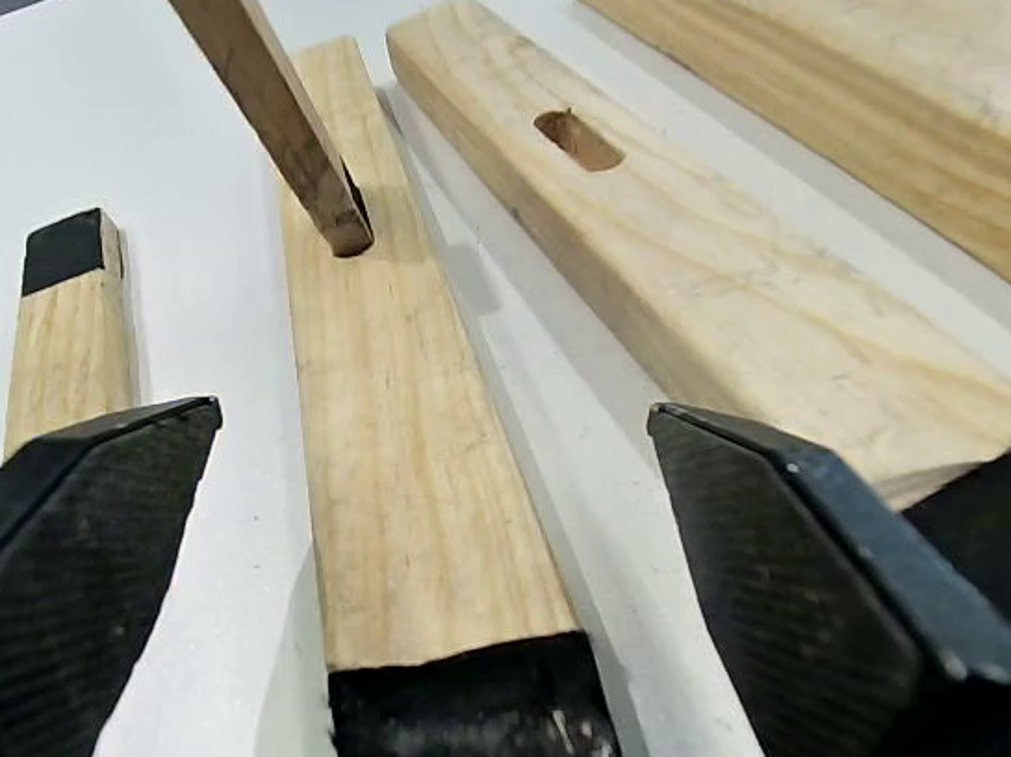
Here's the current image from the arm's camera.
how wide would u say the board located at column 737, row 312 is

around 4.2 cm

Camera-to-board located at column 737, row 312 range?

around 10.8 cm

